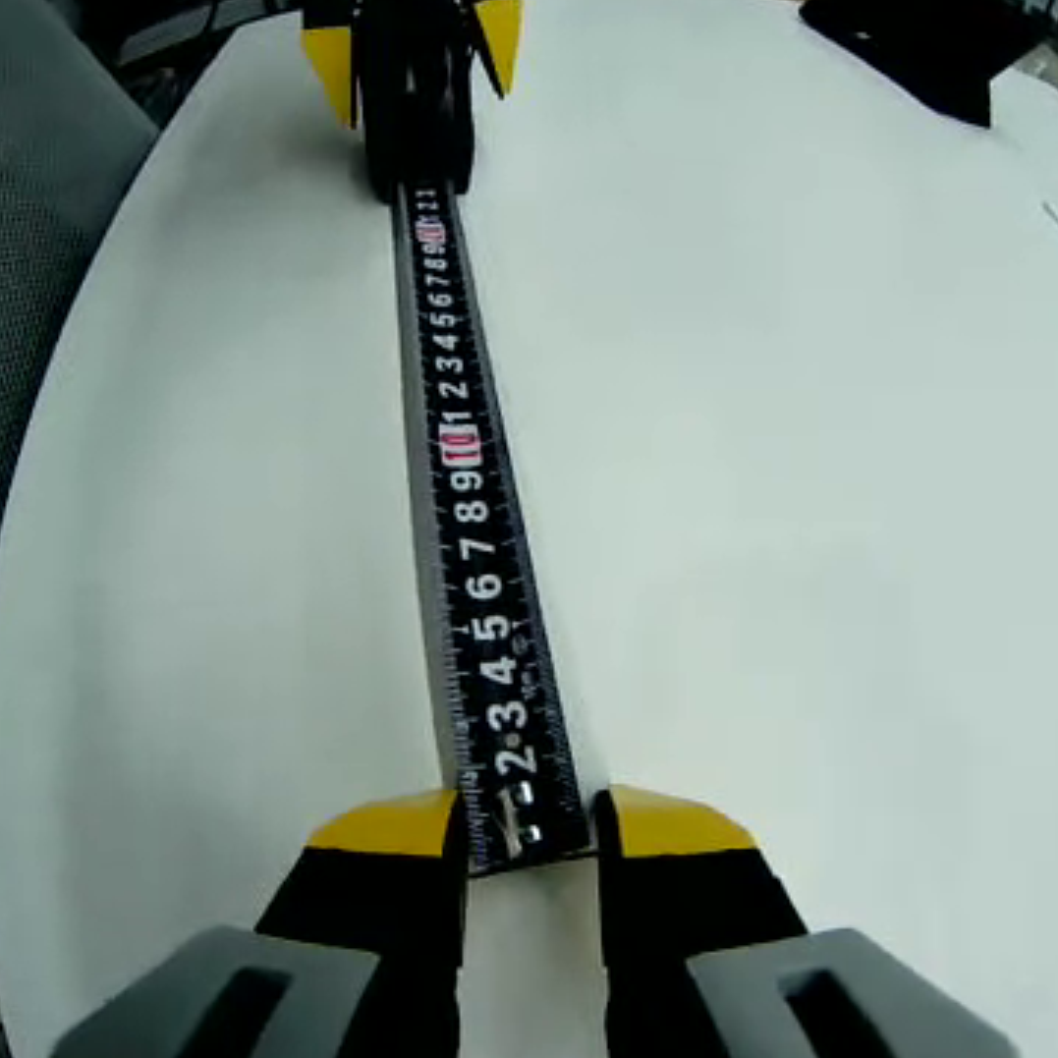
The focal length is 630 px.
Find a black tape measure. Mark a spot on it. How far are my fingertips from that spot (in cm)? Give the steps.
Where the fingertips would meet: pixel (533, 786), depth ≈ 12.5 cm
Black tape measure: pixel (493, 661), depth ≈ 13.7 cm
Forward = object depth − fingertip depth = 13.7 − 12.5 = 1.2 cm
Right of the fingertips ≈ -0.9 cm
Down from the fingertips ≈ -2.6 cm
Distance = √(forward² + right² + down²) = √(1.2² + (-0.9)² + (-2.6)²) = 3.0 cm
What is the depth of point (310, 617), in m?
0.150
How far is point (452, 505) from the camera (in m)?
0.157
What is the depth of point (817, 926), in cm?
10.9
